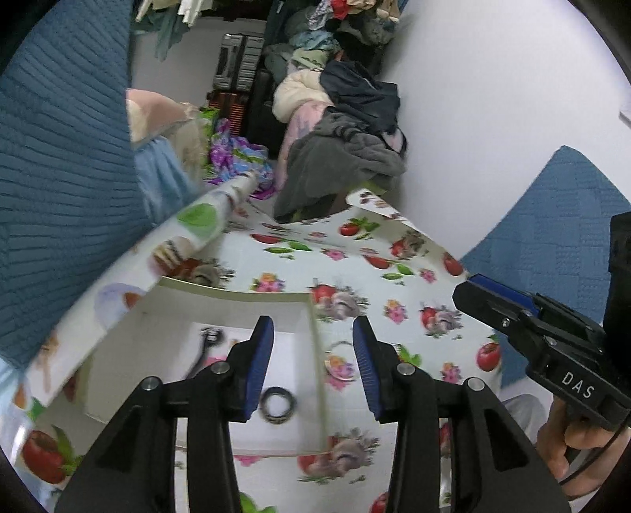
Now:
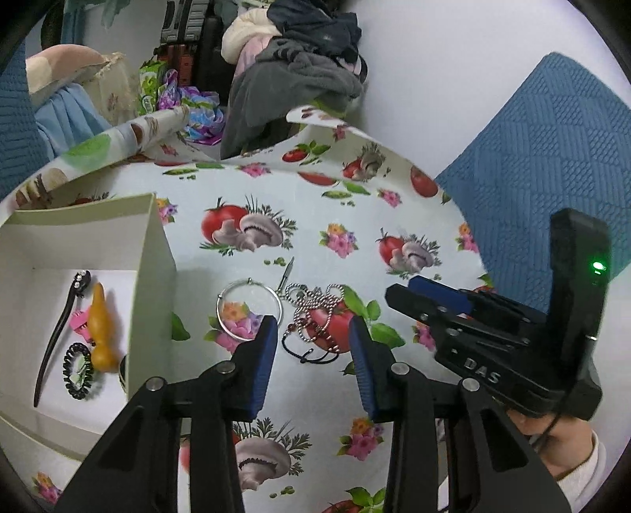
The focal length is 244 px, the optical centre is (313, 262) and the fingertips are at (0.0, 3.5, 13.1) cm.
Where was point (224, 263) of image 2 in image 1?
[324, 328]
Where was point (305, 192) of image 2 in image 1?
[371, 275]
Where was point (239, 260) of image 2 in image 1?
[334, 326]
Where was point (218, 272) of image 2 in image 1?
[321, 335]
